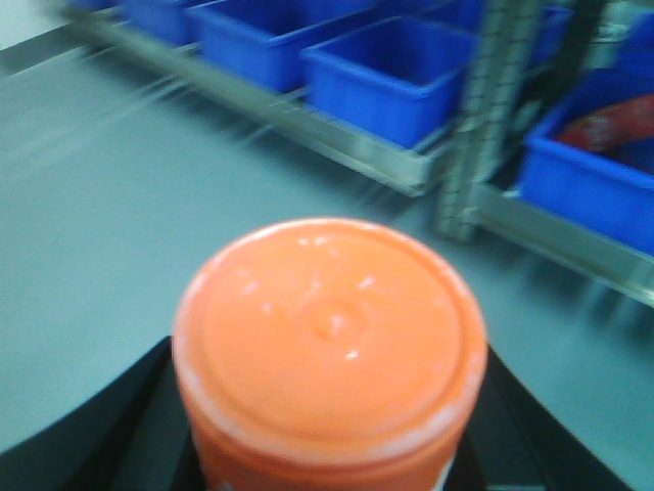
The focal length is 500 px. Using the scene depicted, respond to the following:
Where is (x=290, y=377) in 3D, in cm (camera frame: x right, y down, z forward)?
(-0.4, 2.5, 8.2)

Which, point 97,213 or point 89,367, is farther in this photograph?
point 97,213

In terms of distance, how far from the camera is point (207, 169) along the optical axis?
1.724m

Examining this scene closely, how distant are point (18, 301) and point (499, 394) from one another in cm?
152.7

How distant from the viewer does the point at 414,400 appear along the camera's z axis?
79 mm

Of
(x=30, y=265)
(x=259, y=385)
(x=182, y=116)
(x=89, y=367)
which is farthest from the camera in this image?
(x=182, y=116)

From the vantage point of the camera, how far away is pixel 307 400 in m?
0.079

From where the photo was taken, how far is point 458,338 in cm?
8.9

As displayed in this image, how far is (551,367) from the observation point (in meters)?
1.214

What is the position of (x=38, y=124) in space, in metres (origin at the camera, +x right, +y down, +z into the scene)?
(-1.085, -0.388, 1.998)

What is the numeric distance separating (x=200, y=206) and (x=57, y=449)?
1557mm

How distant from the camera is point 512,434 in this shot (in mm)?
84

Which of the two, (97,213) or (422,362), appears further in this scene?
(97,213)

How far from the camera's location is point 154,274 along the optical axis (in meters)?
1.396

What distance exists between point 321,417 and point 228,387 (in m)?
0.015

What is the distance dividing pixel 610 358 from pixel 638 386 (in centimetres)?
8.1

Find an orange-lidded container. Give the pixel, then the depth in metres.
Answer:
[329, 327], 0.089 metres

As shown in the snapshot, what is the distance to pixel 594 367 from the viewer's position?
1214 mm
